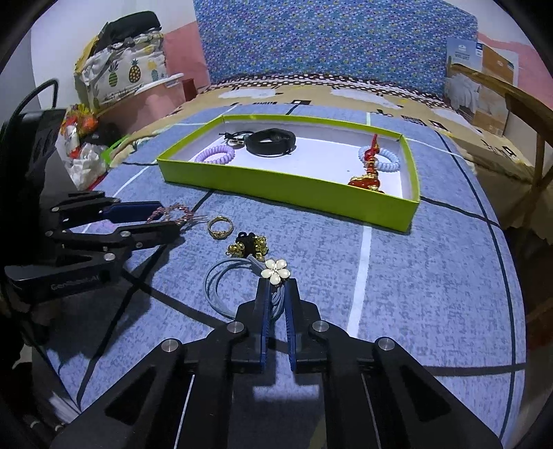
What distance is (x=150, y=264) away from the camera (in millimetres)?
153

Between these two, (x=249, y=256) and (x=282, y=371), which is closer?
(x=282, y=371)

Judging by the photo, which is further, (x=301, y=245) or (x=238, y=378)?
(x=301, y=245)

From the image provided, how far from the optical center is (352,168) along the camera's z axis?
0.723 ft

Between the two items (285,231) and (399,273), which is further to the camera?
(285,231)

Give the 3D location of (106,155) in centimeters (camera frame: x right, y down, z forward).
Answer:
(-82.7, -37.3, 75.2)

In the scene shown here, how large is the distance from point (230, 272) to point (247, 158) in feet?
0.53

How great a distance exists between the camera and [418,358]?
3.51 inches

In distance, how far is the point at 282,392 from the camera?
0.09m

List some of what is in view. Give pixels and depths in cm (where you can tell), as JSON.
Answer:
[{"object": "red-and-gold charm", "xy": [367, 178], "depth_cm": 17.4}, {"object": "flower hair tie", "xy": [275, 271]}, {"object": "blue checked cloth", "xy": [431, 294], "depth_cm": 11.6}]

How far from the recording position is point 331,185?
154mm

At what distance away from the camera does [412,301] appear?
11.6 centimetres

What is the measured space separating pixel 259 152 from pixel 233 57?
4.686 feet

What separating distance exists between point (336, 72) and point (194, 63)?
1.02 meters

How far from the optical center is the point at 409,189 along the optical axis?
0.17 metres

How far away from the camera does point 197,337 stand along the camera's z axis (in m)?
0.11

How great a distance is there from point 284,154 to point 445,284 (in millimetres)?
222

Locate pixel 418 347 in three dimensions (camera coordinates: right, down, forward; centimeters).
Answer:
(8.8, 7.1, 9.4)
